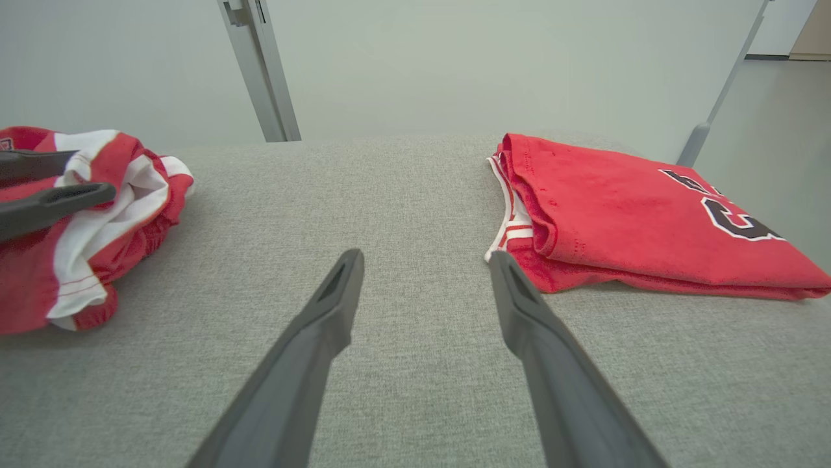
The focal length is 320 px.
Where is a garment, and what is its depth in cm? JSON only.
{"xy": [65, 260], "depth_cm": 15.4}
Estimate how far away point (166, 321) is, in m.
0.18
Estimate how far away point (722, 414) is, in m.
0.14
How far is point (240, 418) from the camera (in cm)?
5.6
